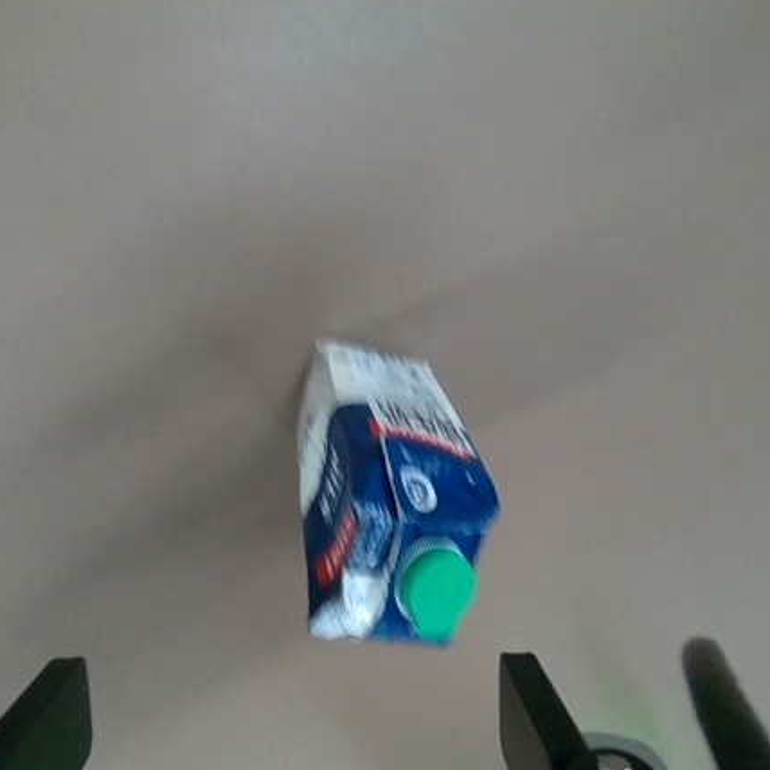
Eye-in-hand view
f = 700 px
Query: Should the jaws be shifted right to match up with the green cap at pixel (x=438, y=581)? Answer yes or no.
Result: Yes.
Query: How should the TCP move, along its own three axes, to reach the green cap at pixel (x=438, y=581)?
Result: 5.1 cm to the right; 2.1 cm down; 11.2 cm forward.
